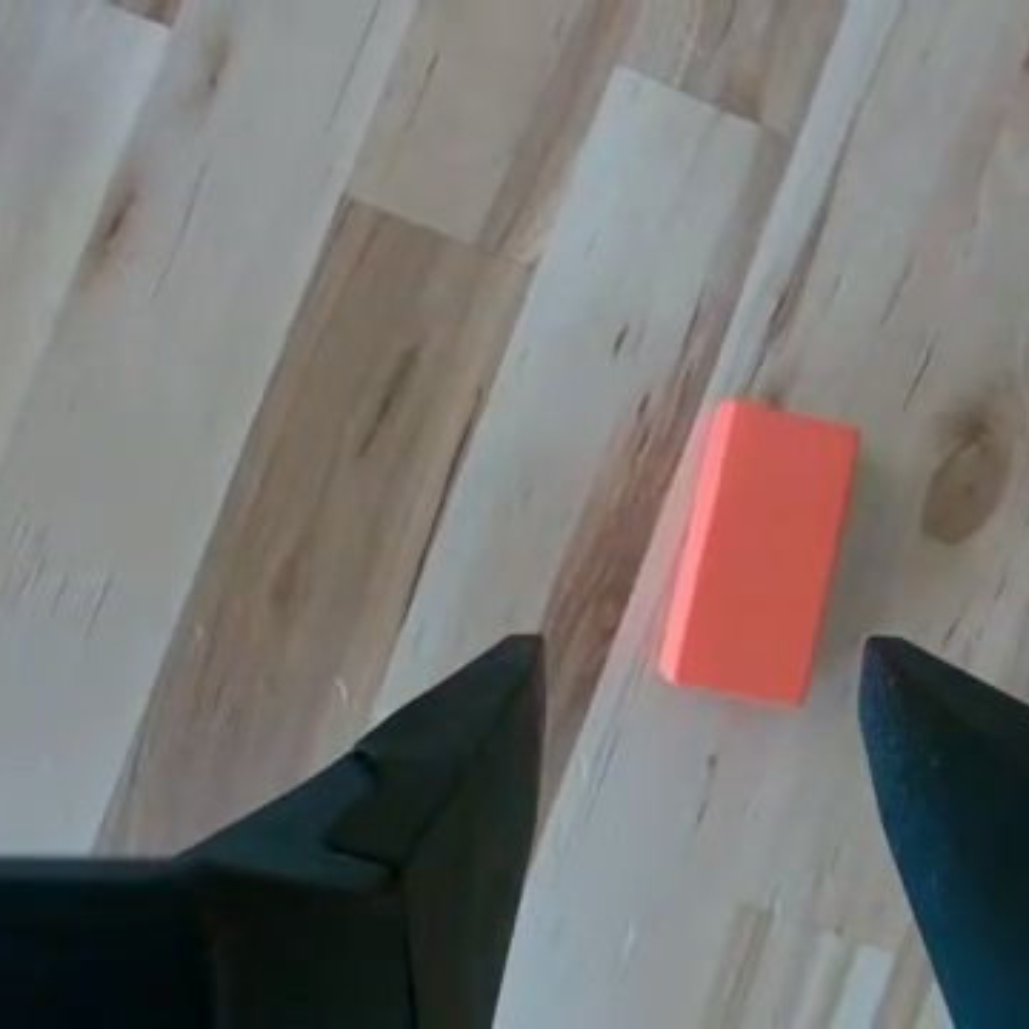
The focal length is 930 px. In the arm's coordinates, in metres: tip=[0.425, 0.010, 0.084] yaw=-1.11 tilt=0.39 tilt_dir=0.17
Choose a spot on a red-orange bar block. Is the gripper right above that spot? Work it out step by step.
Red-orange bar block: at (758, 550)
Going straight down, the gripper lands at: (633, 623)
Error right in the picture ≈ 0.025 m
Error up in the picture ≈ 0.016 m
Picture right, in the arm's axes = (cos(yaw), sin(yaw)) = (cos(-1.11), sin(-1.11)) = (0.445, -0.896)
Picture up, in the arm's axes = (-sin(yaw), cos(yaw)) = (0.896, 0.445)
Move = error right * picture right + error up * picture up = 0.025 * (0.445, -0.896) + 0.016 * (0.896, 0.445) = (0.025, -0.015) m
Goal = tip + move = (0.425, 0.010) + (0.025, -0.015) = (0.450, -0.005) m
Length of the move = sqrt(0.025^2 + (-0.015)^2) = 0.029 m
Lined up (within 0.02 m)? 0.029 >= 0.02, so no
